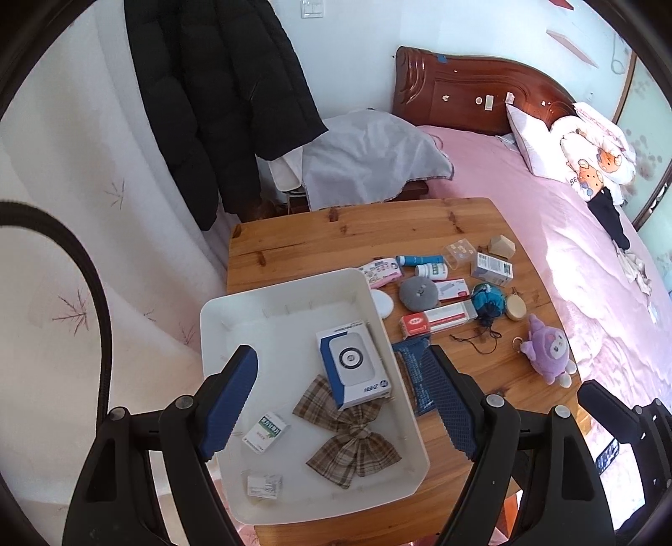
1. Do you know how wide the white HP box at (353, 364) is (cm)?
I'd say 7.8 centimeters.
2. the plaid cloth bow or the white tray nearer to camera
Should be the plaid cloth bow.
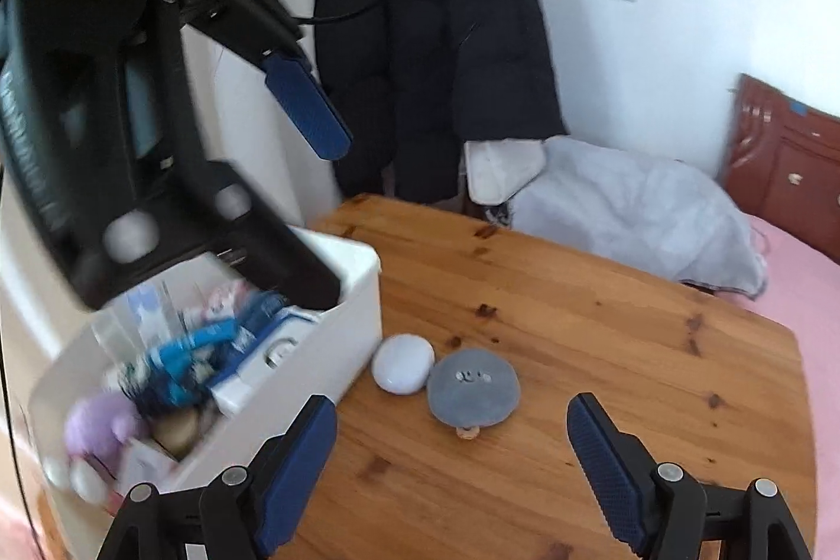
3. Do you know how wide the grey round plush is (cm)?
I'd say 6.6 centimeters.
